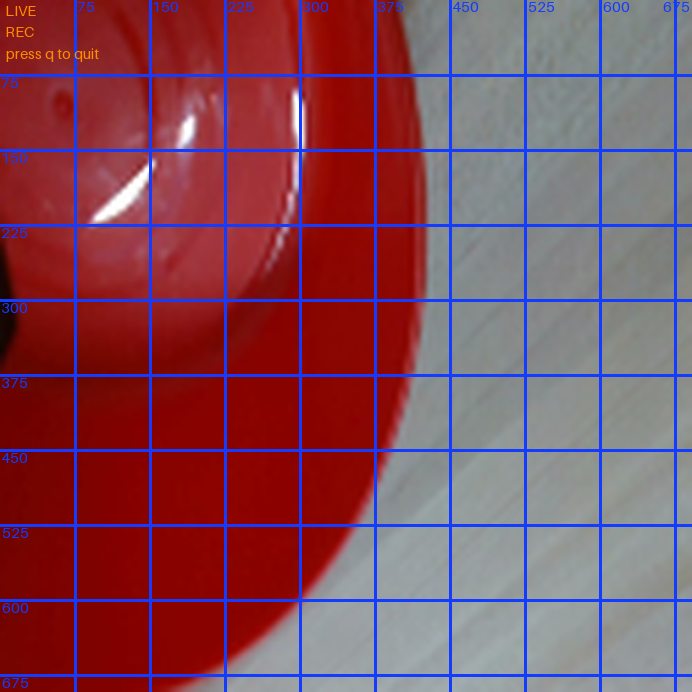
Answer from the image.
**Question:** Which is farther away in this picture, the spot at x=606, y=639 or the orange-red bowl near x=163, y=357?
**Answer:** spot at x=606, y=639

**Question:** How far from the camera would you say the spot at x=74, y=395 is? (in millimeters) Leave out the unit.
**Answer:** 137

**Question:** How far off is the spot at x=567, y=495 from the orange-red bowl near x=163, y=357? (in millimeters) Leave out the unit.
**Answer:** 101

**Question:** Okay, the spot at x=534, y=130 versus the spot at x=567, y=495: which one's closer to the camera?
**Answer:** spot at x=534, y=130

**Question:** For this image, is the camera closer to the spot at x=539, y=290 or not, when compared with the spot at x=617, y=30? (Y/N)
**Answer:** N

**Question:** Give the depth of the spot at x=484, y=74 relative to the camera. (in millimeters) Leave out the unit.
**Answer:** 127

